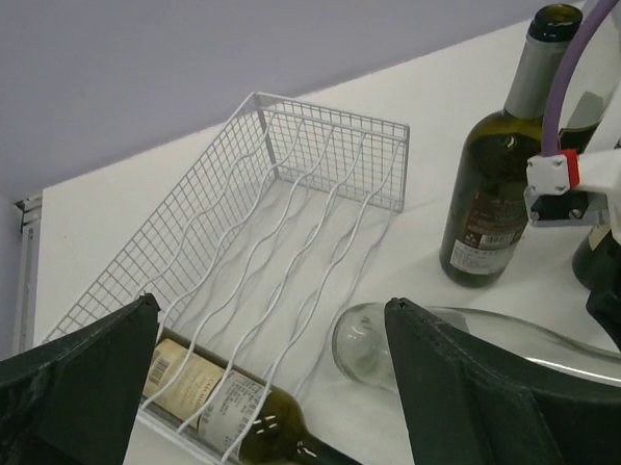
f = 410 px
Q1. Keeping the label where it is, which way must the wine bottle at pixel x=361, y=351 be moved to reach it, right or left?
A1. Right

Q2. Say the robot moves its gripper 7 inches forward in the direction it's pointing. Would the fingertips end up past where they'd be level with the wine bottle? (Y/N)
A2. Y

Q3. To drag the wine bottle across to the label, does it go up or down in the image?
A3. Up

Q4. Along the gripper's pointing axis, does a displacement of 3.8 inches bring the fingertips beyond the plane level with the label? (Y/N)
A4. N

